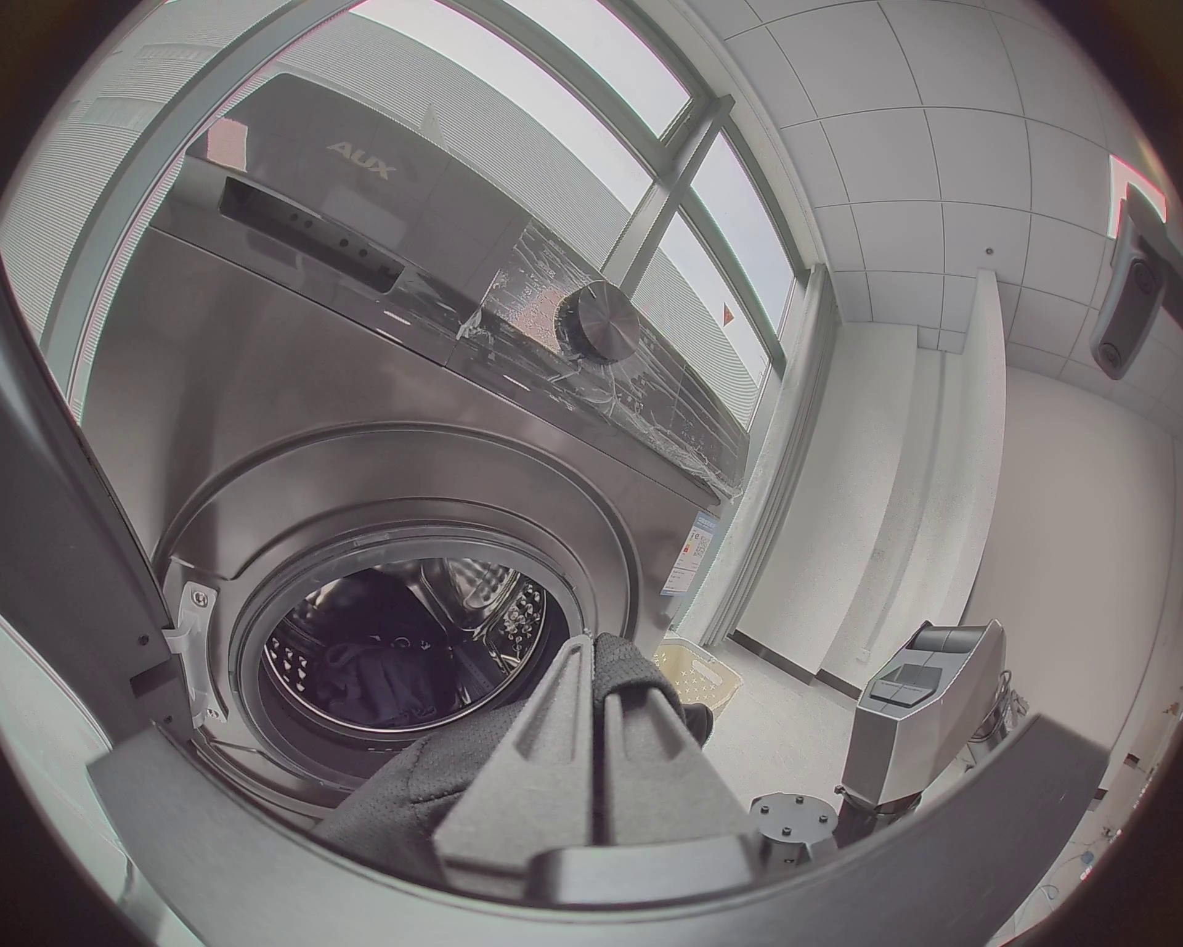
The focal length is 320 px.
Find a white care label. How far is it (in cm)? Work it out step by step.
Pixel: (704, 528)
Opposite edges: (673, 595), (710, 516)
Apparent span = √((710 - 673)² + (595 - 516)²) = 87 px
Physical span ≈ 11.0 cm
Distance = focal length · physical span / apparent span = 320 · 11.0 / 87 = 40.5 cm
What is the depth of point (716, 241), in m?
1.29
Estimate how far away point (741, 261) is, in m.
1.49
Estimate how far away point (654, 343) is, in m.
0.26
